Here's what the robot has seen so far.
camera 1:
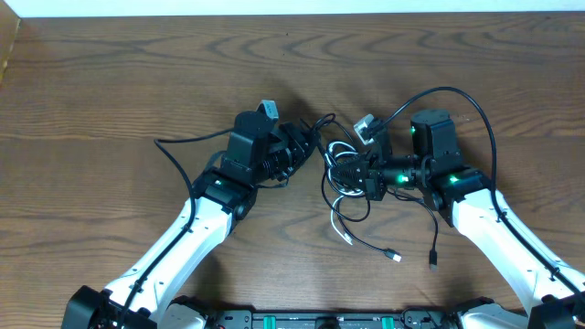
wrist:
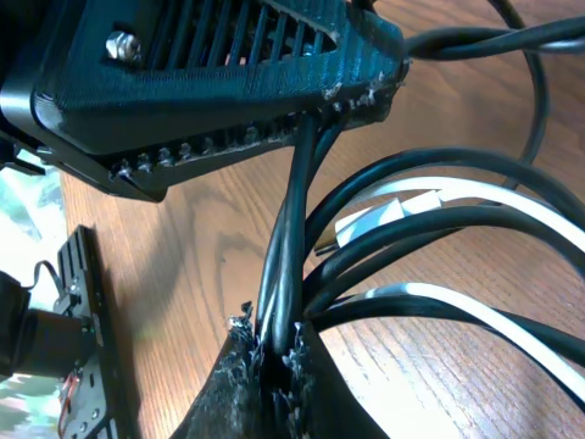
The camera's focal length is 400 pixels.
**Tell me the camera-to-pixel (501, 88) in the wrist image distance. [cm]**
27.3 centimetres

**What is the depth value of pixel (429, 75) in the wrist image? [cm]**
31.2 centimetres

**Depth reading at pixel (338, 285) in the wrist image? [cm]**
9.8 centimetres

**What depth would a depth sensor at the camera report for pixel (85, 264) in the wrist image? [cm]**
49.1 centimetres

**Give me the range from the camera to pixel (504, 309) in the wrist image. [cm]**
22.2 centimetres

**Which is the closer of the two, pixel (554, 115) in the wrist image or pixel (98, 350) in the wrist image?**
pixel (554, 115) in the wrist image

